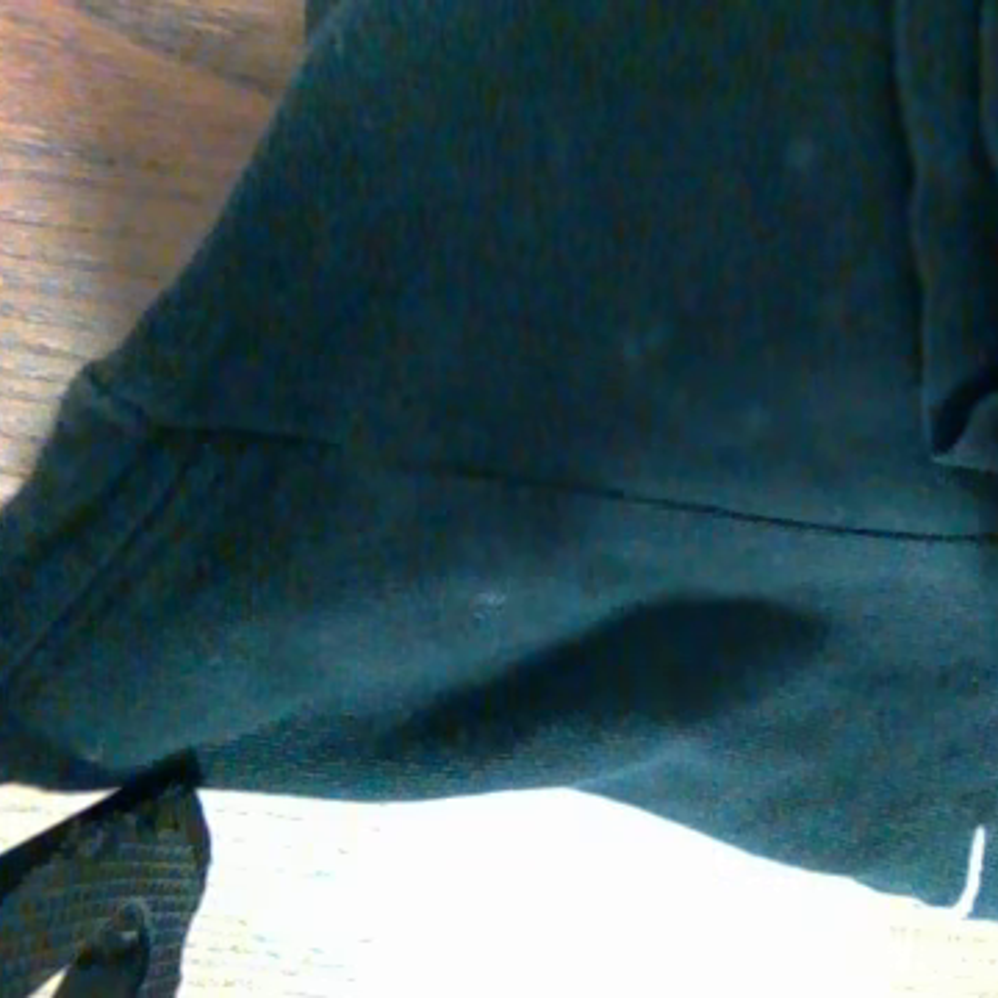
how far do I still have to push forward to be even with the dark fabric at (785, 428)
Reply in plain English.
Counting only the direction the gripper points, the dark fabric at (785, 428) is ahead of the jaw tips by 33 mm.
does the gripper's pointing line pass within 20 mm of the dark fabric at (785, 428)
No.
